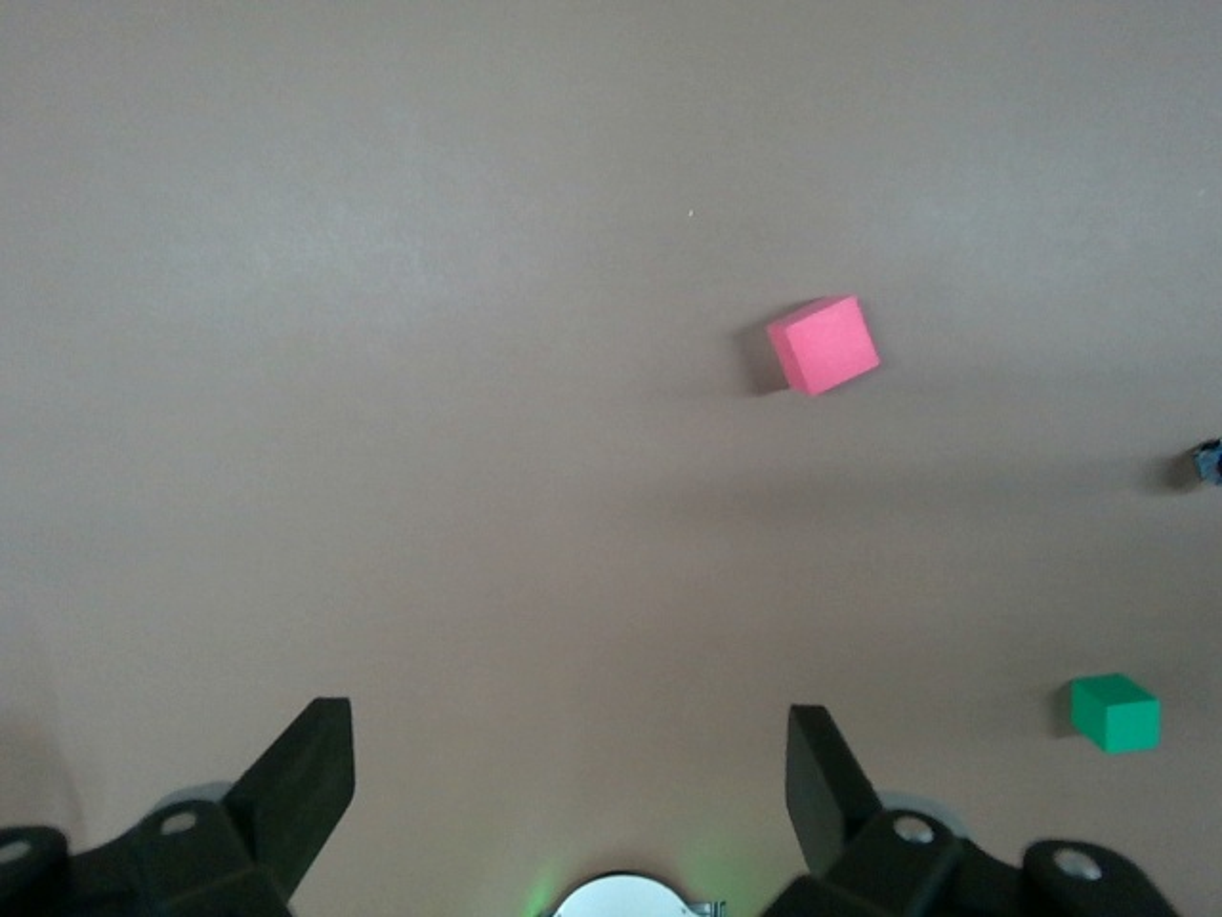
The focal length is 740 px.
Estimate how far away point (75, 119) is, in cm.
57.7
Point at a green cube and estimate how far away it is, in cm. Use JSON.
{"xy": [1114, 707], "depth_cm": 67.0}
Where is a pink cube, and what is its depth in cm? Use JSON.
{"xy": [825, 348], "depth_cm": 57.7}
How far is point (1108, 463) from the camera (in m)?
0.669
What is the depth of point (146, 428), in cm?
63.1
